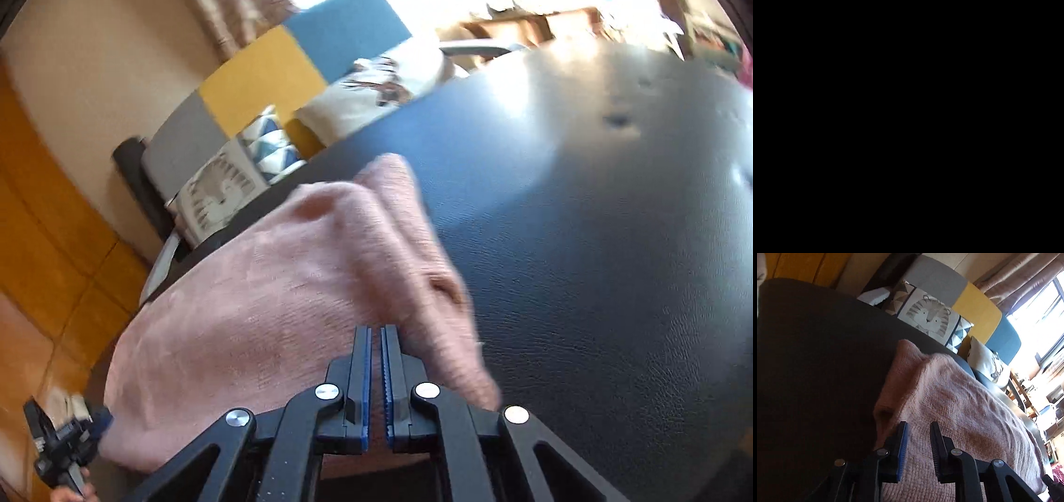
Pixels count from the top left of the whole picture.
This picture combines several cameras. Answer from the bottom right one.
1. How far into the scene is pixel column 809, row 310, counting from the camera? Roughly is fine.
20 centimeters
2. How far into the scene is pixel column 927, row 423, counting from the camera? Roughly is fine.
14 centimeters
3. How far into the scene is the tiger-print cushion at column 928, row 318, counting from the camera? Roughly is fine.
70 centimeters
